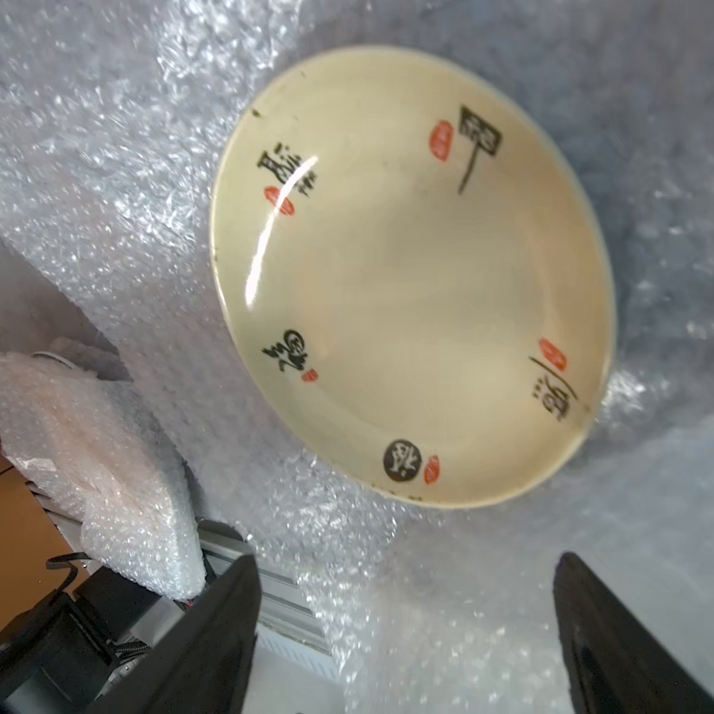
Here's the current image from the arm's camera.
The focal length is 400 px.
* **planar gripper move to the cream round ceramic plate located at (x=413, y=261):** 1 mm to the right; 53 mm up
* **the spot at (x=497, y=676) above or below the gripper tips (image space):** below
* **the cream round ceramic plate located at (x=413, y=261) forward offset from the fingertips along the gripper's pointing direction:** 71 mm
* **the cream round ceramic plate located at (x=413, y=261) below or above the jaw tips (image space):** above
